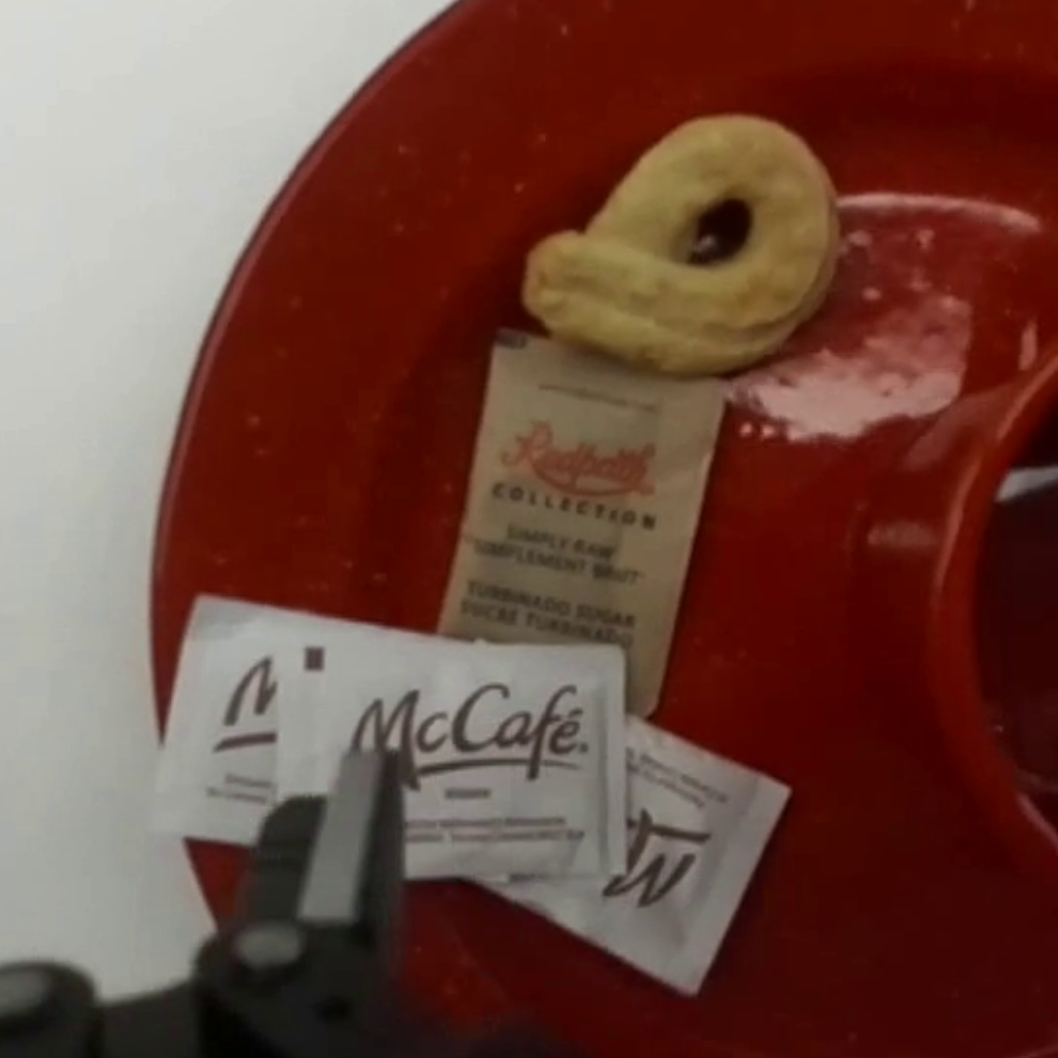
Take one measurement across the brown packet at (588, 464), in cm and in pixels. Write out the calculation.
Physical span ≈ 5.2 cm
Opposite edges: (550, 643), (611, 363)
Span in pixels = √((611 − 550)² + (643 − 363)²) = 287 px
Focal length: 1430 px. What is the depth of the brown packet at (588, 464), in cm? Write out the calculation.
Distance from the camera = focal length × physical span ÷ span in pixels = 1430 × 5.2 ÷ 287 = 25.9 cm
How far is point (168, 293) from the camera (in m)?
0.27
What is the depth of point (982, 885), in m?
0.27
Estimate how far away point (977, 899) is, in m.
0.27
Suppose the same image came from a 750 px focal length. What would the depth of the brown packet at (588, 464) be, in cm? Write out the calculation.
Distance from the camera = focal length × physical span ÷ span in pixels = 750 × 5.2 ÷ 287 = 13.6 cm
